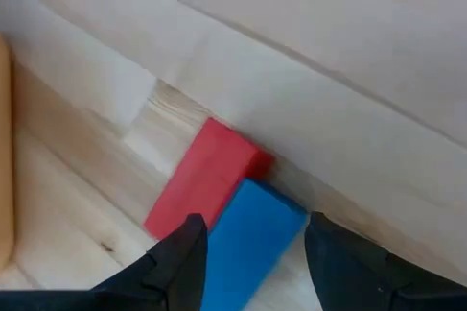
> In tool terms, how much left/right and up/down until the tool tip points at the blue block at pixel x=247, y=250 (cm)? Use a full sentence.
Before approaching the blue block at pixel x=247, y=250, the arm must first move 0.1 centimetres to the left and 1.6 centimetres down.
